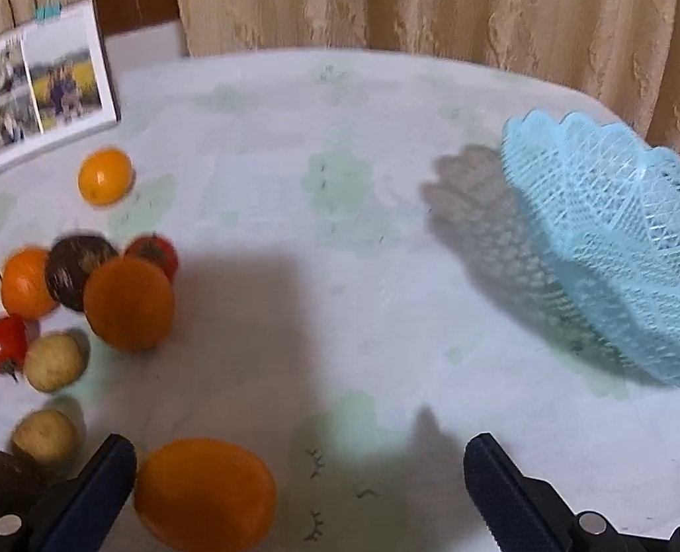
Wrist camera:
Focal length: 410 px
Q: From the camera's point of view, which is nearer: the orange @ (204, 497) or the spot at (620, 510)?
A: The orange @ (204, 497)
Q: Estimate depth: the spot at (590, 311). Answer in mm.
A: 138mm
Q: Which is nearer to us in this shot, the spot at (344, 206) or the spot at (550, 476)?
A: The spot at (550, 476)
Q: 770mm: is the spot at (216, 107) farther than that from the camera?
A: No
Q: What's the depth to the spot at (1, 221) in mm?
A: 235mm
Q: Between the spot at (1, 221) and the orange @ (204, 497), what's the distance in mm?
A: 290mm
